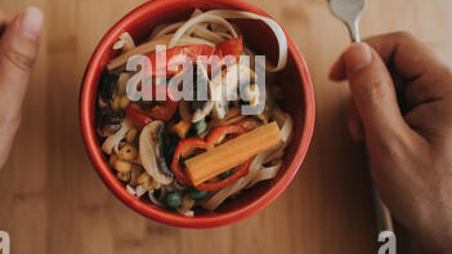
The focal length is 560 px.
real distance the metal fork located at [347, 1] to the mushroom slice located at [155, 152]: 16.0 centimetres
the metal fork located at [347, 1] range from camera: 36.1 centimetres
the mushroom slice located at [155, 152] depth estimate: 30.4 centimetres
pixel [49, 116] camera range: 36.6 centimetres
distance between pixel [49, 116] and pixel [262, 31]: 14.9 centimetres
